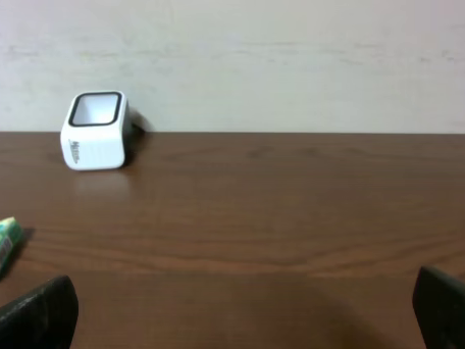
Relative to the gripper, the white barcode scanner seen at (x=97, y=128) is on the left.
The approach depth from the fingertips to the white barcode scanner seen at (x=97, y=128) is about 0.386 meters.
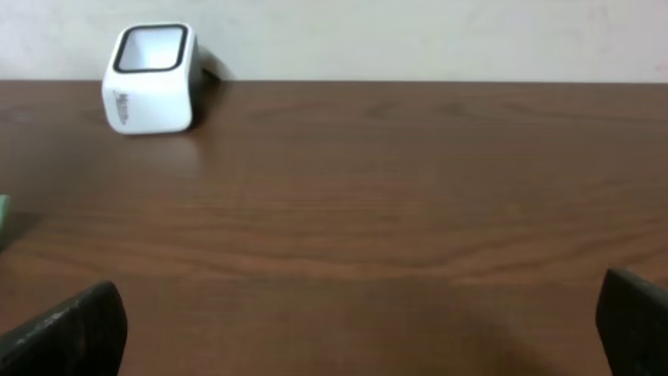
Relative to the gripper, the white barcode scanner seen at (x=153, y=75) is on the left.
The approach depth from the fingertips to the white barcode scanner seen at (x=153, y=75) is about 0.387 meters.
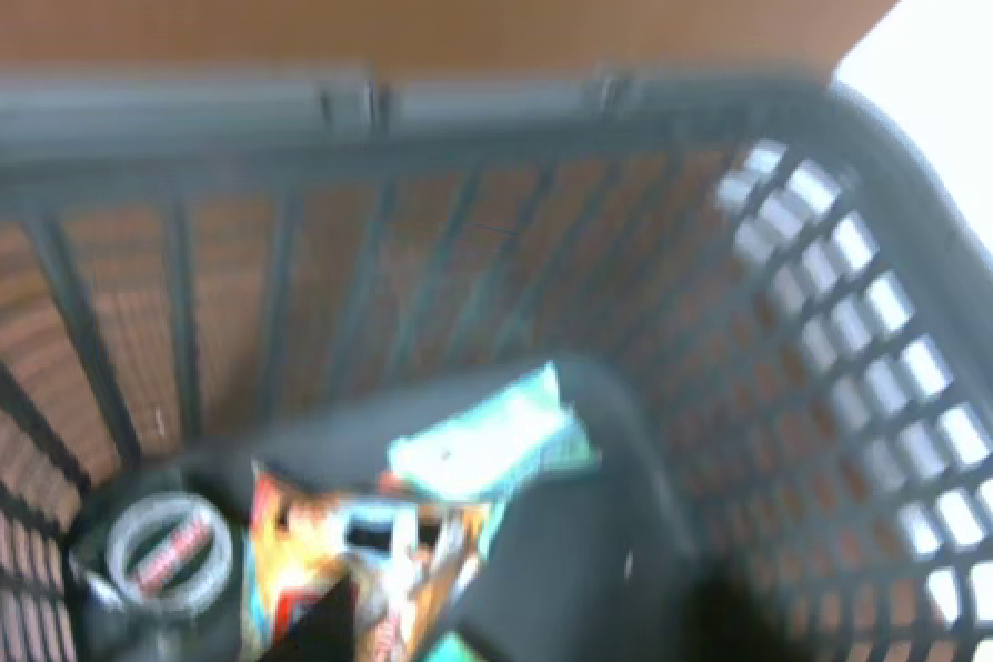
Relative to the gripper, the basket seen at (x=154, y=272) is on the left.
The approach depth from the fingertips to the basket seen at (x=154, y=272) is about 0.181 meters.
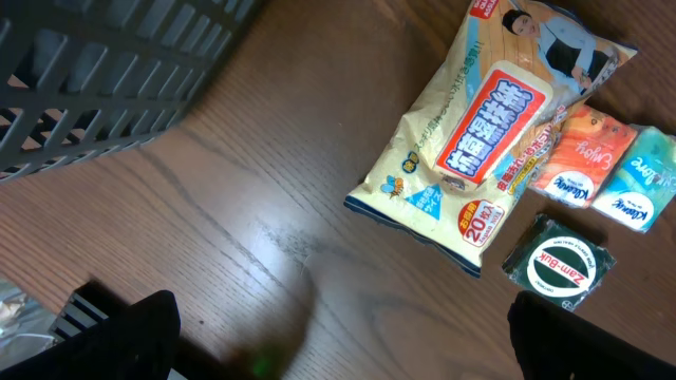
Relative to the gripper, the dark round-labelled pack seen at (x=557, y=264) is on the right.
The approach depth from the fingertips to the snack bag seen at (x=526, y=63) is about 0.183 meters.
